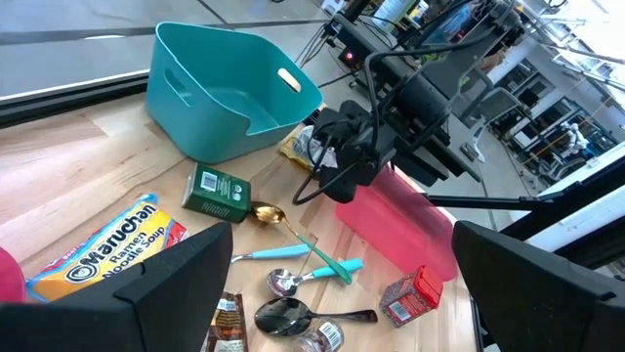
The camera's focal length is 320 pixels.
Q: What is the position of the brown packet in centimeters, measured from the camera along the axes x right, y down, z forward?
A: -8.7, 15.5, 30.8
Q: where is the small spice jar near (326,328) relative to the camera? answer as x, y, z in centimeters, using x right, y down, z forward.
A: 1.3, 17.1, 36.3
